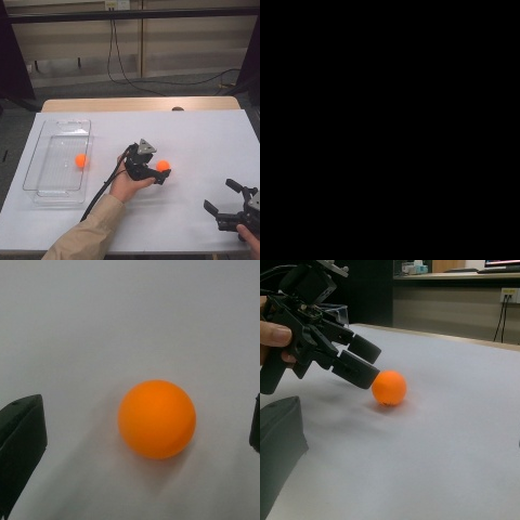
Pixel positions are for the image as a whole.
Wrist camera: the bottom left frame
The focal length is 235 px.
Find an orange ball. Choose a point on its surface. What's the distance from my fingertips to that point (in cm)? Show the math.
Where the fingertips would meet: pixel (146, 403), depth ≈ 11.2 cm
Orange ball: pixel (157, 418), depth ≈ 10.5 cm
Ahead = object depth - fingertip depth = 10.5 - 11.2 = -0.7 cm
Right of the fingertips ≈ 0.5 cm
Down from the fingertips ≈ 0.6 cm
Distance = √(ahead² + right² + down²) = √((-0.7)² + 0.5² + 0.6²) = 1.0 cm
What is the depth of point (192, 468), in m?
0.128
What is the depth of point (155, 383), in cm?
11.5
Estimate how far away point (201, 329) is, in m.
0.200
